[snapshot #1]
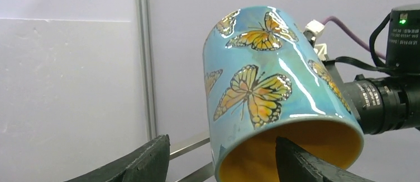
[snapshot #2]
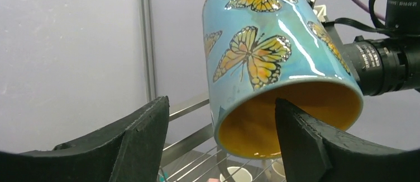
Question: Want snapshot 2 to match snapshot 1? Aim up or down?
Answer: Up.

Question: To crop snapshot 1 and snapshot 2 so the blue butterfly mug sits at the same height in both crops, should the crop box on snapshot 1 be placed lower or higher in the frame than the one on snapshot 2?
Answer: Lower.

